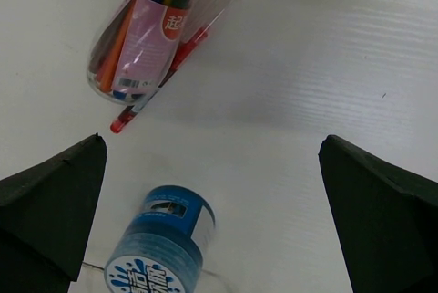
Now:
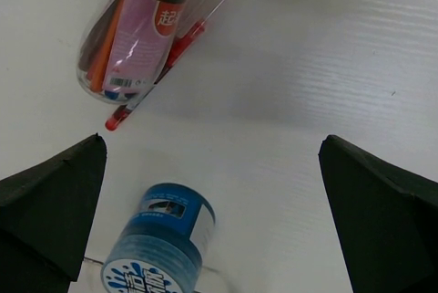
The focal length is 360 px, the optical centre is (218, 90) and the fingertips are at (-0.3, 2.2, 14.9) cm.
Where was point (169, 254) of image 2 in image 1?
[171, 251]
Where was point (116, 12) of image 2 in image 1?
[126, 16]
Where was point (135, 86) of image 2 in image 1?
[142, 87]
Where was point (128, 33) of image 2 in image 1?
[138, 36]
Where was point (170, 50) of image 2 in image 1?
[175, 54]
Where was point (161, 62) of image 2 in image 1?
[167, 65]
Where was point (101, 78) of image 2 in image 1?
[110, 79]
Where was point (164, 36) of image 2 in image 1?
[170, 40]
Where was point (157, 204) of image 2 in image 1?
[160, 204]
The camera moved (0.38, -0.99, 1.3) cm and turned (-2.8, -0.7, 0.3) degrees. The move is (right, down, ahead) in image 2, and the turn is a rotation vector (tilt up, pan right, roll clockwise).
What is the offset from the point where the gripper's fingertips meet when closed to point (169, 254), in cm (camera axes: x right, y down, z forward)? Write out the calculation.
In image 1: (171, 251)
Lens distortion: small
With the camera's turn undone = (171, 251) rotated by (2.8, 0.7, -0.3) degrees = (177, 230)
Shift in y = 230 - 254 = -24 px
Pixels from centre = 230 - 90 = 140 px
Depth = (focal length · move down - pixels from centre · move ahead) / shift = (360 · (-0.99) - 140 · 1.3) / (-24) = (-356.4 - 182) / (-24) = -538.4 / (-24) = 22.4 cm
Right of the camera = (x - centre x) · depth / focal length = (169 - 218) · 22.4 / 360 = -3.0 cm
Down from the camera = (y - centre y) · depth / focal length = (254 - 90) · 22.4 / 360 = 10.2 cm
From the fingertips = (right, down, depth) - fingertips = (-3.0, 10.2, 22.4) - (-0.3, 2.2, 14.9) = (-2.7, 8.0, 7.5) cm
Would closing now pinch that exact spot? no
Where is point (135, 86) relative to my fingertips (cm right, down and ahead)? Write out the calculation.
In image 1: (142, 87)
Lens distortion: small
With the camera's turn undone = (142, 87) rotated by (2.8, 0.7, -0.3) degrees = (146, 70)
Shift in y = 70 - 86 = -16 px
Pixels from centre = 70 - 90 = -20 px
Depth = (focal length · move down - pixels from centre · move ahead) / shift = (360 · (-0.99) - (-20) · 1.3) / (-16) = (-356.4 - (-26)) / (-16) = -330.4 / (-16) = 20.6 cm
Right of the camera = (x - centre x) · depth / focal length = (135 - 218) · 20.6 / 360 = -4.7 cm
Down from the camera = (y - centre y) · depth / focal length = (86 - 90) · 20.6 / 360 = -0.2 cm
From the fingertips = (right, down, depth) - fingertips = (-4.7, -0.2, 20.6) - (-0.3, 2.2, 14.9) = (-4.4, -2.4, 5.7) cm
Would closing now pinch that exact spot? no
